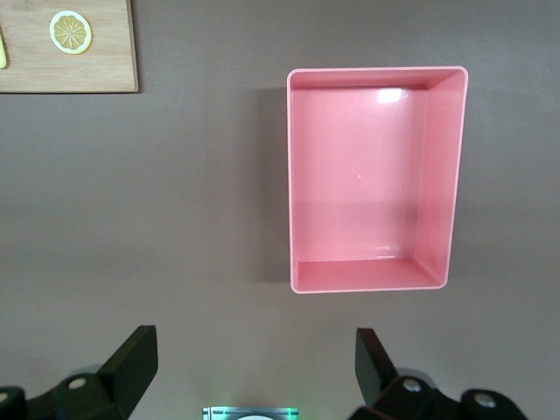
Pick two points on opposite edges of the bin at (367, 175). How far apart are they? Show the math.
True span ≈ 25.7 cm
Edge pixels: (289, 181), (458, 178)
Span in pixels = √((458 − 289)² + (181 − 178)²) = 169 px
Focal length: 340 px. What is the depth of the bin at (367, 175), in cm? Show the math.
Distance = focal length × true span ÷ span in pixels = 340 × 25.7 ÷ 169 = 51.7 cm
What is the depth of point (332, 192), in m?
0.579
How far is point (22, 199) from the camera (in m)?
0.571
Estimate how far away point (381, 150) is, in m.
0.563
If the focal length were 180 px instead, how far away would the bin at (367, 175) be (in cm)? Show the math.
Distance = focal length × true span ÷ span in pixels = 180 × 25.7 ÷ 169 = 27.4 cm
